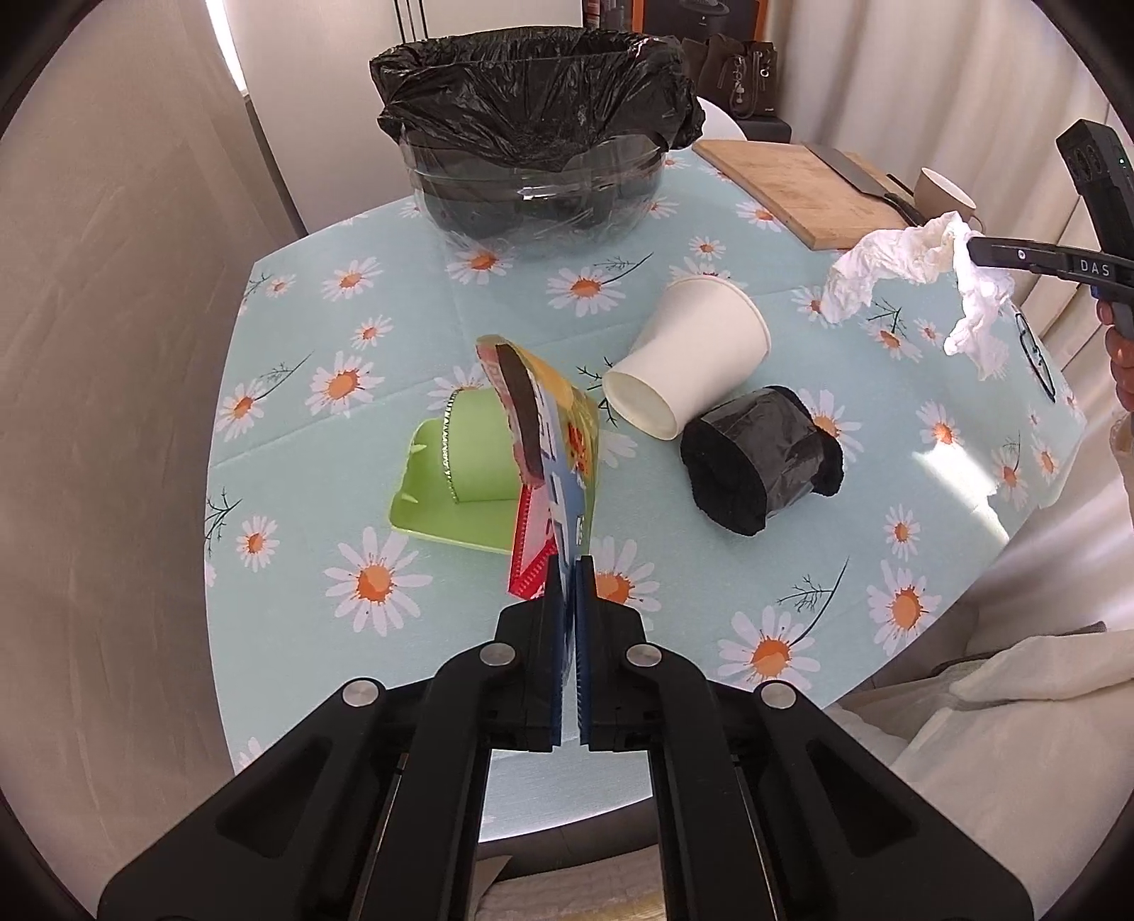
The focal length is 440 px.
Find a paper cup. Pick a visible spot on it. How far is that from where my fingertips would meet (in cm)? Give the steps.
Where the fingertips would meet: at (565, 574), depth: about 13.1 cm
Paper cup: at (683, 353), depth: about 22.7 cm
Ahead = object depth - fingertip depth = 22.7 - 13.1 = 9.6 cm
Right of the fingertips: about 6.4 cm
Down from the fingertips: about -9.3 cm
Straight-line distance = sqrt(ahead^2 + right^2 + down^2) = sqrt(9.6^2 + 6.4^2 + (-9.3)^2) = 14.8 cm
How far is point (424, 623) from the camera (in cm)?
21.9
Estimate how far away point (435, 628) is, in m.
0.22
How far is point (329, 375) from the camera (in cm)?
30.3
